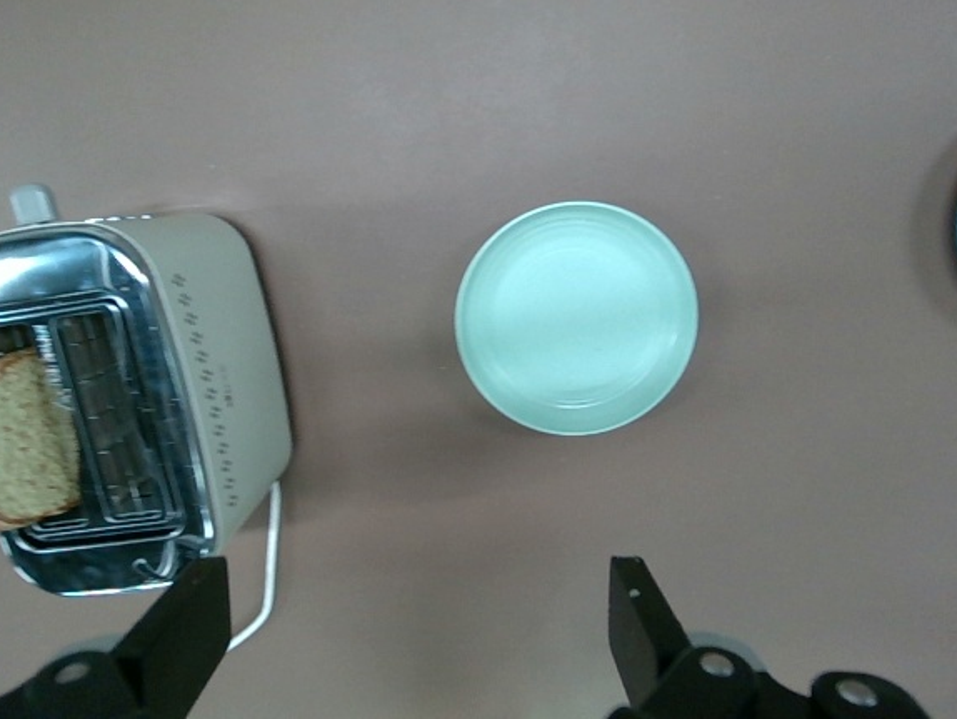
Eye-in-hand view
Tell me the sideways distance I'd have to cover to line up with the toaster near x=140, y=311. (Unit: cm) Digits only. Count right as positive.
-18.7
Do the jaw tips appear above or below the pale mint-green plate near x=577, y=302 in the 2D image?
below
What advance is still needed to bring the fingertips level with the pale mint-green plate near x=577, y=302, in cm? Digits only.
39.4
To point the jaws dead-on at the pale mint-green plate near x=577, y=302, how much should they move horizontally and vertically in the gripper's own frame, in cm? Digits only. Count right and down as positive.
(10.8, -4.8)
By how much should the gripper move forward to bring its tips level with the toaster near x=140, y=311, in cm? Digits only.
23.5
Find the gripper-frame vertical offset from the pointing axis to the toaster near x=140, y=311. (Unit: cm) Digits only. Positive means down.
-5.1
